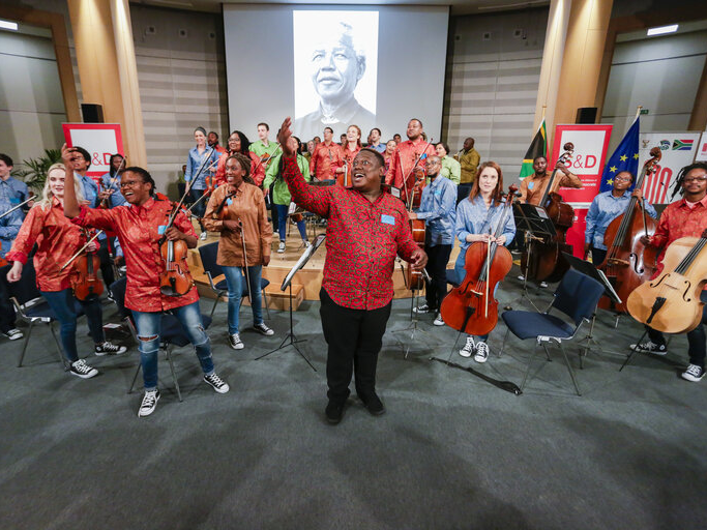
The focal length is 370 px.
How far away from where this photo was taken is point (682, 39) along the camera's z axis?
7.13 meters

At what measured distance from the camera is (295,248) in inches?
219

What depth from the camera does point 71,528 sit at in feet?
5.66

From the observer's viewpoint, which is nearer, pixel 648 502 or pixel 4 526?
pixel 4 526

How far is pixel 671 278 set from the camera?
291cm

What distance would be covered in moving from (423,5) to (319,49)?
8.40 feet

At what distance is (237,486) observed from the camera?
6.59 feet

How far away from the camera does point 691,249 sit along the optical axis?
2.84m

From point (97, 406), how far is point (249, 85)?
324 inches

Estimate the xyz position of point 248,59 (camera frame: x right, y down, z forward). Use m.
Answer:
(-2.50, -4.89, 8.64)

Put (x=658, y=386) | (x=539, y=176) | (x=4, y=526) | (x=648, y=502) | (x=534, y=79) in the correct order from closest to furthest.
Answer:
(x=4, y=526) < (x=648, y=502) < (x=658, y=386) < (x=539, y=176) < (x=534, y=79)

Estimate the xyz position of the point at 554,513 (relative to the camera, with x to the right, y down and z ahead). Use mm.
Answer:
(1026, 1278, 1935)

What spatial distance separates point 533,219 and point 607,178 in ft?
10.4

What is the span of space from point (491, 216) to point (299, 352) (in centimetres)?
212

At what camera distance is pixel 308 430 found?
2.45 m

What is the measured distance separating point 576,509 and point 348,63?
909 cm

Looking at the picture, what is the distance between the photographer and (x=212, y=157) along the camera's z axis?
5697mm

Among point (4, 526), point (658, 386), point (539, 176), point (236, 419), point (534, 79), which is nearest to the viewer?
point (4, 526)

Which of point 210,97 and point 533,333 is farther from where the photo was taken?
point 210,97

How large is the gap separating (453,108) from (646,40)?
392 centimetres

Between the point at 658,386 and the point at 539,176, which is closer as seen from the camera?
the point at 658,386

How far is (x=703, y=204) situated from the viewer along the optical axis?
3.20m

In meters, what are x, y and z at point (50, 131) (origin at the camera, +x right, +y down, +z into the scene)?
(-6.72, -2.94, 7.83)
